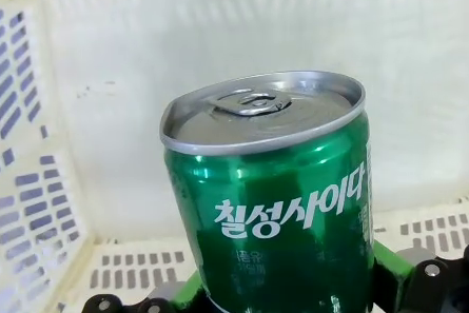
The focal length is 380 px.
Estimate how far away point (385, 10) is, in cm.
27.0
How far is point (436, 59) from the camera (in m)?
0.281
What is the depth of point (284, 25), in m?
0.274
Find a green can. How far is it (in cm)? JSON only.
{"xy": [266, 156], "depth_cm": 8.3}
